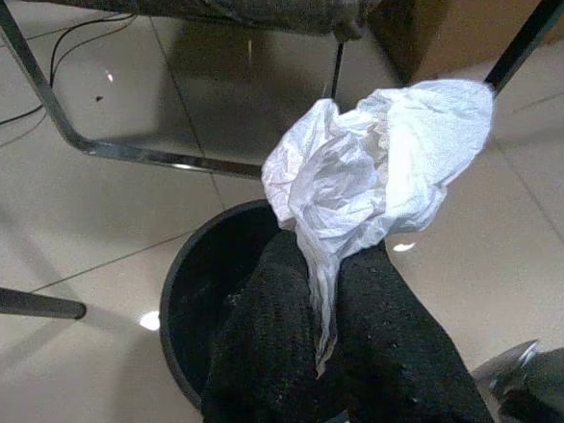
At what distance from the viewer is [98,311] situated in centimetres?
62.9

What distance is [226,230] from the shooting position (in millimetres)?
431

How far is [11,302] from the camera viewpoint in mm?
453

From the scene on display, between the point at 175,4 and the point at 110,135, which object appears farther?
the point at 110,135

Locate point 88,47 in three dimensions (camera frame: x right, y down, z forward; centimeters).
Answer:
(-40.0, -33.9, 81.1)

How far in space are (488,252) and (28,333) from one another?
77.9 centimetres

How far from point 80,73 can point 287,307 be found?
0.880 meters

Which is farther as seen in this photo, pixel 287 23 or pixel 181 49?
pixel 181 49

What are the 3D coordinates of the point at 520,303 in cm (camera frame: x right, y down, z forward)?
(40.3, 15.6, 65.4)

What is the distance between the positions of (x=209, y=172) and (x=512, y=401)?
0.566 m

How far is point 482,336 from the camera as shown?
630 millimetres

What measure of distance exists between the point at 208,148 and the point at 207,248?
1.166 feet

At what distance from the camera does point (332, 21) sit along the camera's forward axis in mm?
363

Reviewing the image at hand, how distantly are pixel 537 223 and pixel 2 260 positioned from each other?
93.9 centimetres

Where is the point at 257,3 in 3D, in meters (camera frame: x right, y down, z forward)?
(-0.022, -0.187, 0.353)

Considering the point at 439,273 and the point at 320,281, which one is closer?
the point at 320,281

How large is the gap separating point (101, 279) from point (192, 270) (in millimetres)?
307

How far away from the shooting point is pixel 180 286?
0.406 meters

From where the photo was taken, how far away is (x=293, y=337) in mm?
61

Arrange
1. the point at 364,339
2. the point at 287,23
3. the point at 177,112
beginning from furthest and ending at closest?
the point at 177,112
the point at 287,23
the point at 364,339

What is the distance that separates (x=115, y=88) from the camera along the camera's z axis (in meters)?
0.780

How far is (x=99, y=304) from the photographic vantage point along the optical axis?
2.078ft

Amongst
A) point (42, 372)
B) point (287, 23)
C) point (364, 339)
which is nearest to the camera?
point (364, 339)
